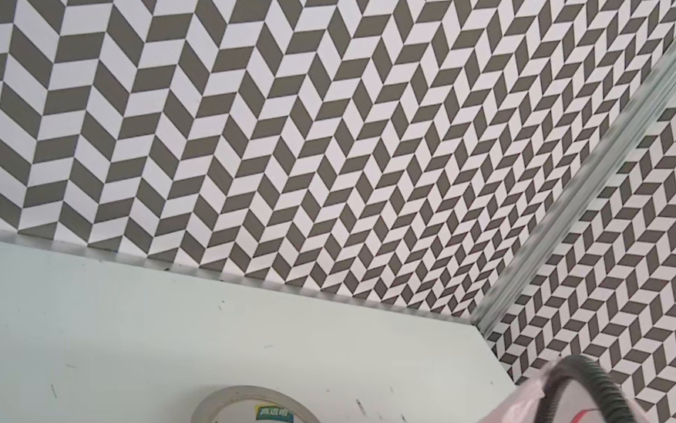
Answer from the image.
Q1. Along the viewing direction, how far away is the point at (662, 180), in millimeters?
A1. 651 mm.

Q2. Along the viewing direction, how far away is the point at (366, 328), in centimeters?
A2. 62.6 cm.

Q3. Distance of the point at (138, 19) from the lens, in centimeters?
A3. 46.5 cm.

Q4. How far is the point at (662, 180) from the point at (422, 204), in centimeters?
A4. 32.6 cm.

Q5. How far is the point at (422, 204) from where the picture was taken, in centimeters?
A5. 65.8 cm.

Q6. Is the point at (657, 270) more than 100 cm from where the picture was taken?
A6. No.

